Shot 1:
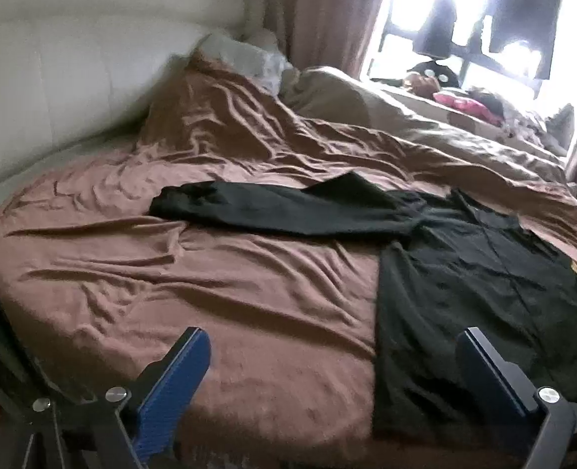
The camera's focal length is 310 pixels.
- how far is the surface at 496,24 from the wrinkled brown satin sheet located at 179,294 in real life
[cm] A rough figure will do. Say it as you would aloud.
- Two hundred forty centimetres.
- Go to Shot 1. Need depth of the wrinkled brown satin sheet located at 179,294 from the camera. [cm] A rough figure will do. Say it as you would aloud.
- Thirty-three centimetres.
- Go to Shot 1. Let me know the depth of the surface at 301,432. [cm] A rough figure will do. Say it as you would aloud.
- Twenty-one centimetres.
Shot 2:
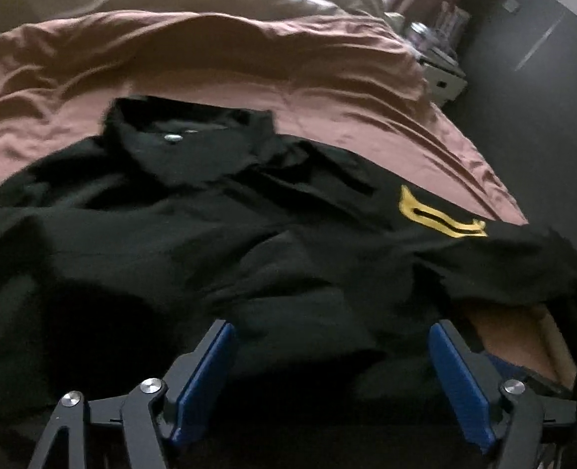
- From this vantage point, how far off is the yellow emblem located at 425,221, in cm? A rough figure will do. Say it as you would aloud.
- Forty-three centimetres.
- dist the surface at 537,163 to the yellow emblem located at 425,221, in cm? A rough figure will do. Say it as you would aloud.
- One hundred sixteen centimetres.
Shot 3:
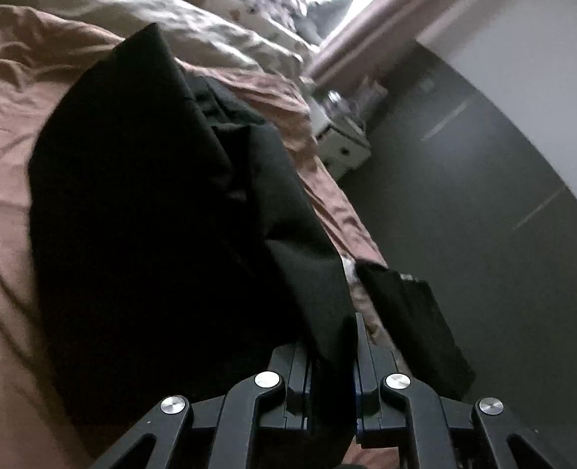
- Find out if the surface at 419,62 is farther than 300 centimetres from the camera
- No.
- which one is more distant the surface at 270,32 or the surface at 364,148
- The surface at 364,148.
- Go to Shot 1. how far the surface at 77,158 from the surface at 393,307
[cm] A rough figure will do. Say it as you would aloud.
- Seventy-eight centimetres.
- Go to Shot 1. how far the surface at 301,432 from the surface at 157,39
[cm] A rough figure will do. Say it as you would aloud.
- One hundred nine centimetres.
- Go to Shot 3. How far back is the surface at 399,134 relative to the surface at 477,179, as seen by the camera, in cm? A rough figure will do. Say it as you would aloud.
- Thirty-four centimetres.
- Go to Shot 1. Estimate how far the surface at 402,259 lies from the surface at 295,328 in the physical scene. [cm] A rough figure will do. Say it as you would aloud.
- Twenty-four centimetres.
